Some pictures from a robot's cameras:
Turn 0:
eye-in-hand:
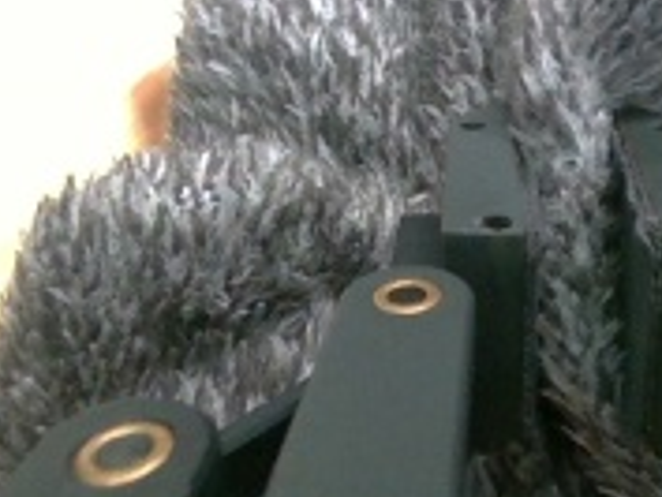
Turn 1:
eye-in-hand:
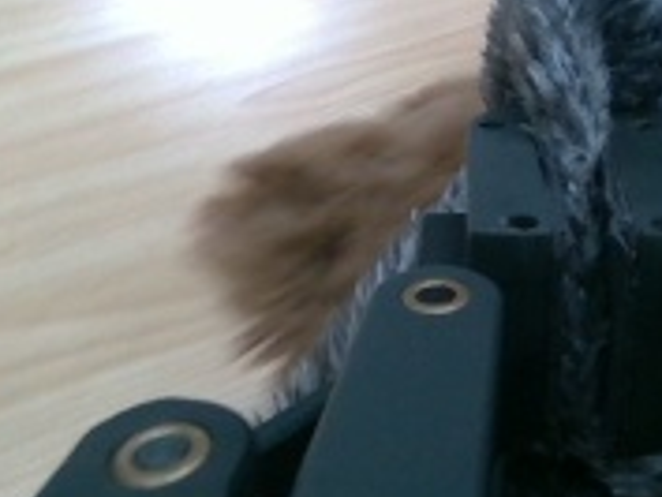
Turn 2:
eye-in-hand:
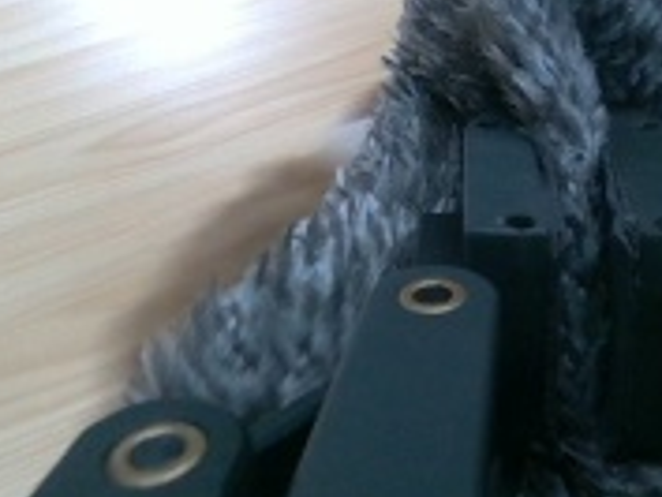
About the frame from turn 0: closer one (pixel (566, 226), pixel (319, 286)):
pixel (566, 226)
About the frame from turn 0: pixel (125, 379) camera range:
125 mm
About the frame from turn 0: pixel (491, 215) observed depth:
85 mm
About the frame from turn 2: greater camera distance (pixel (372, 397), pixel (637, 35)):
pixel (637, 35)
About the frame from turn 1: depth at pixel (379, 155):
270 mm
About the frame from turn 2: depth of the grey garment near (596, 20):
112 mm
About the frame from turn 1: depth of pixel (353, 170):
268 mm
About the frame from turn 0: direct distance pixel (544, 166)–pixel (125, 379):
67 mm
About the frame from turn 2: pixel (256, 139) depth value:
288 mm
